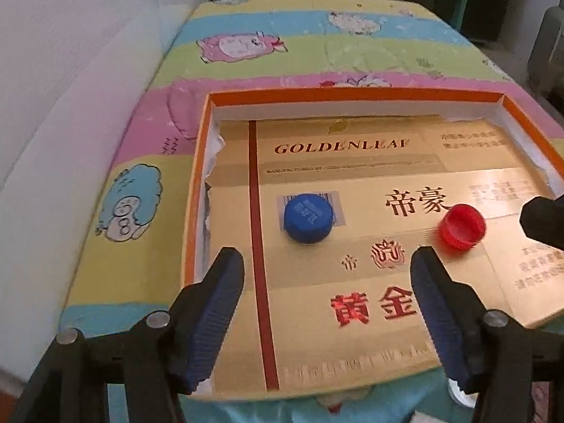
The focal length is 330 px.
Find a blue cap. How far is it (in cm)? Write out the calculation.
Position in the image: (307, 219)
Endpoints: (283, 218), (333, 218)
Apparent span = 333 - 283 = 50 px
Physical span ≈ 3.0 cm
Distance = focal length * physical span / apparent span = 330 * 3.0 / 50 = 19.8 cm
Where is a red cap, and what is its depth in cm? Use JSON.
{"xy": [464, 226], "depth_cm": 21.2}
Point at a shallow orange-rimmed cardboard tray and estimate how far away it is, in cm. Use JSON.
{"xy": [328, 314], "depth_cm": 17.0}
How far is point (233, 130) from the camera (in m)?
0.277
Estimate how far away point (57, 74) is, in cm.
16.6
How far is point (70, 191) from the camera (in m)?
0.182
